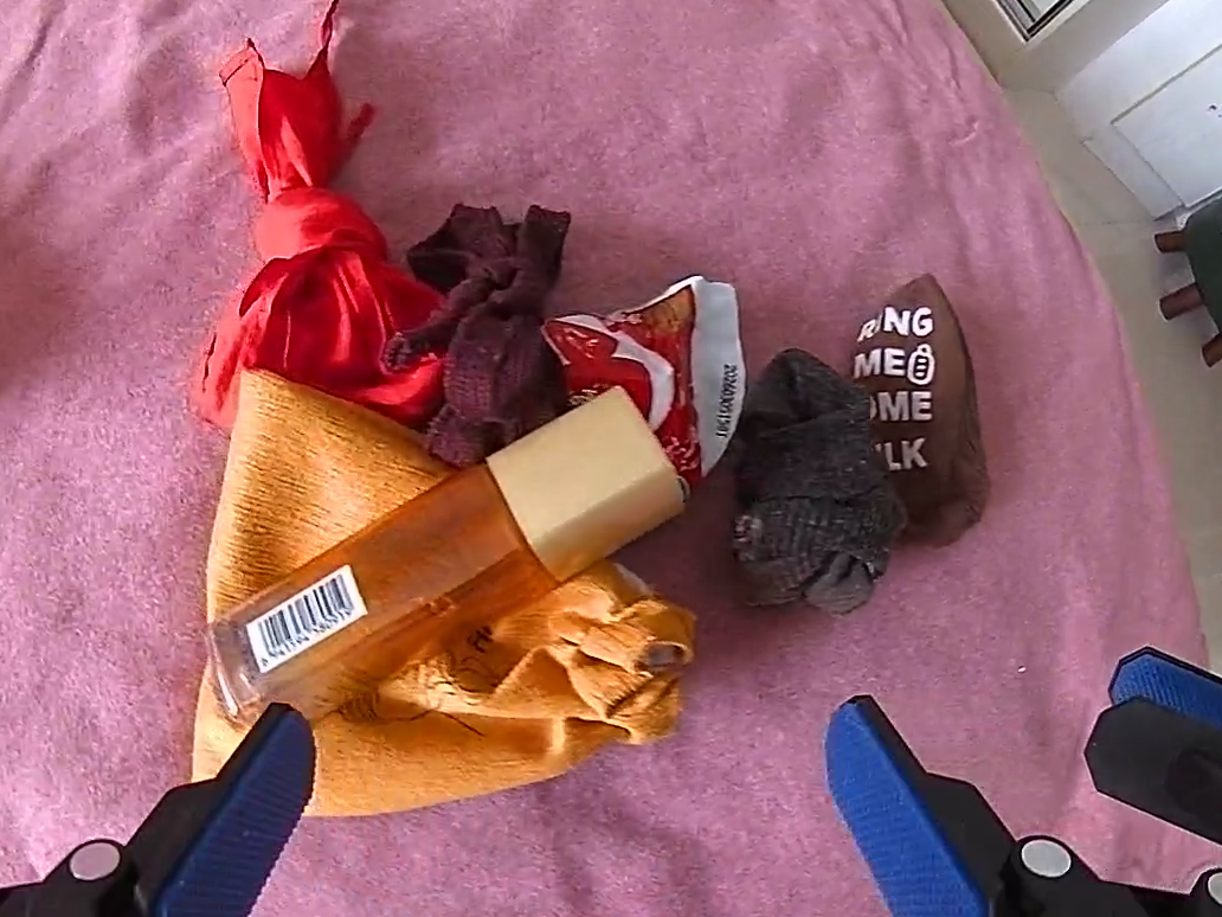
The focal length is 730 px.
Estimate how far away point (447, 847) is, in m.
0.198
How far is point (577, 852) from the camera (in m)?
0.207
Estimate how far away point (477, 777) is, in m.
0.178
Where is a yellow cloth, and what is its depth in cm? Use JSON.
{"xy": [577, 674], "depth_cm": 17.1}
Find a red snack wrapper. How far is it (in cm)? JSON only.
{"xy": [675, 353], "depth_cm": 20.8}
